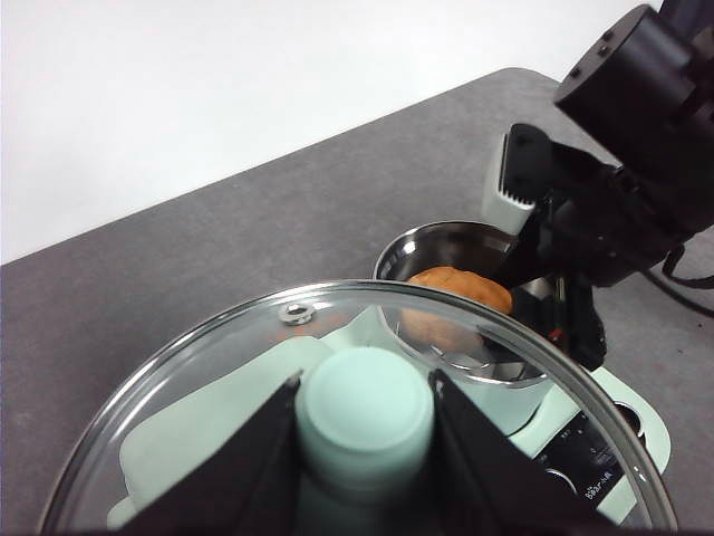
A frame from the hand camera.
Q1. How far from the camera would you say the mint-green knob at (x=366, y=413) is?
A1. It's roughly 10 centimetres from the lens.

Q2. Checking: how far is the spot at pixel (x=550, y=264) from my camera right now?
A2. It's about 33 centimetres away.

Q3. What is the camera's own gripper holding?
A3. A clear lid's mint-green knob

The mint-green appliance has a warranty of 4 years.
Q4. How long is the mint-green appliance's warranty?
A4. The mint-green appliance's warranty is 4 years.

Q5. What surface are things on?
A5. A dark grey tabletop

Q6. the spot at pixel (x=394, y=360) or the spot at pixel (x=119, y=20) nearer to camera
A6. The closer one is the spot at pixel (x=394, y=360).

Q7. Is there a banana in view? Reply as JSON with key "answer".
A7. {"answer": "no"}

